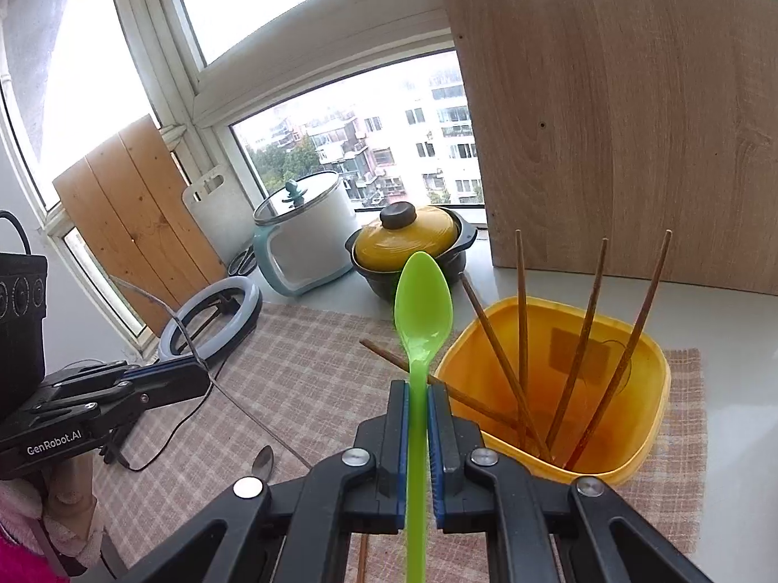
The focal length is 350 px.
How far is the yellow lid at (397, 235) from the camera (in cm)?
49.1
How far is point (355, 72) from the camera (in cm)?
48.2
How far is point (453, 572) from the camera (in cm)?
22.4
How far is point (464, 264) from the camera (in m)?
0.490
